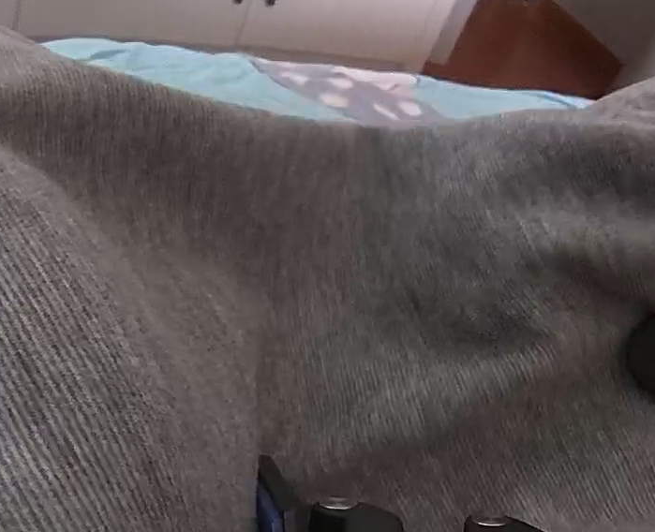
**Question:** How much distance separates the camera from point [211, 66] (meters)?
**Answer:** 0.400 meters

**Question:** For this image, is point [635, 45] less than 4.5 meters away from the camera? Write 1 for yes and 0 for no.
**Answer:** 1

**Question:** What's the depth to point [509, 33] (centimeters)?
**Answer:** 224.6 centimeters

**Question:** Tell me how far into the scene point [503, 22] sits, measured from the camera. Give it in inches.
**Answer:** 91.6 inches

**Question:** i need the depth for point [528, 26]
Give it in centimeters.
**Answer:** 238.5 centimeters

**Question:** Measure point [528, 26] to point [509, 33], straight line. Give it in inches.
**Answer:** 7.9 inches

